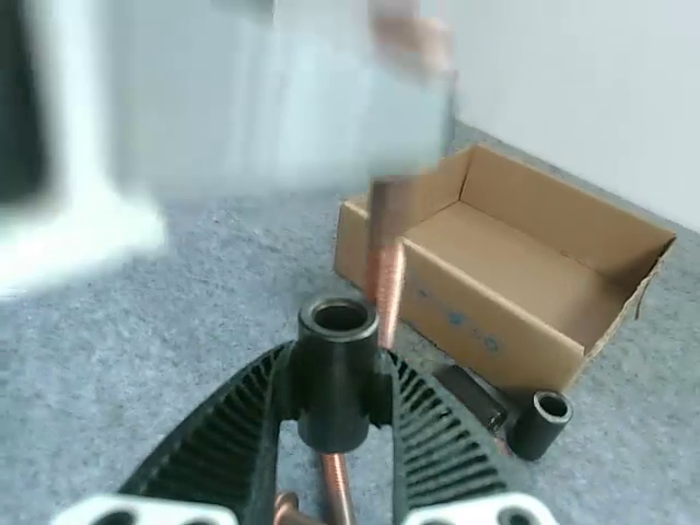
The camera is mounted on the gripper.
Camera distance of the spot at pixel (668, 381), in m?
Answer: 0.281m
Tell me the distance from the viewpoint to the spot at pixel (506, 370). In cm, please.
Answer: 24.7cm
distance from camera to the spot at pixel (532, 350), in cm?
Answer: 23.1cm
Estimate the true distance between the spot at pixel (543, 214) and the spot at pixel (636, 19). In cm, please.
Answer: 18.2cm
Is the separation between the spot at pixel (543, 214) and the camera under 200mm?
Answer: no
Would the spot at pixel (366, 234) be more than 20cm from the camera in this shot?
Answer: yes
